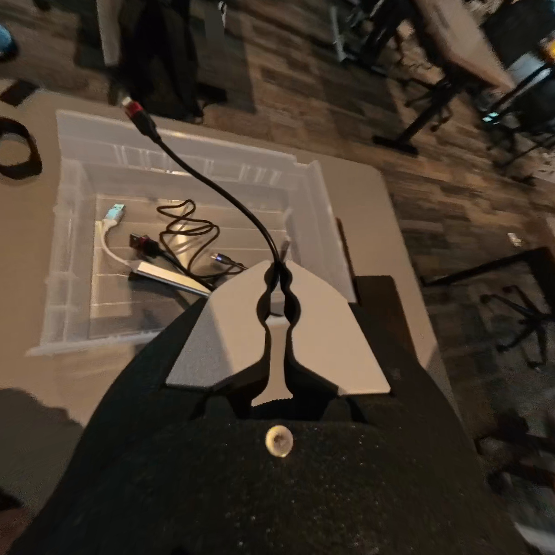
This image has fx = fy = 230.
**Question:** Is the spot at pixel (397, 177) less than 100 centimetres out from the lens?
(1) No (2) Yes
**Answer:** 1

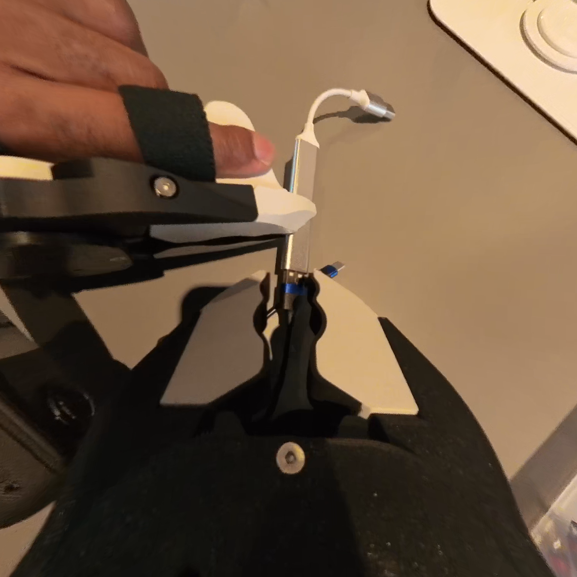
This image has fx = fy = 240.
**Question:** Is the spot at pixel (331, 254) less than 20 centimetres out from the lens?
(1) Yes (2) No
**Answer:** 1

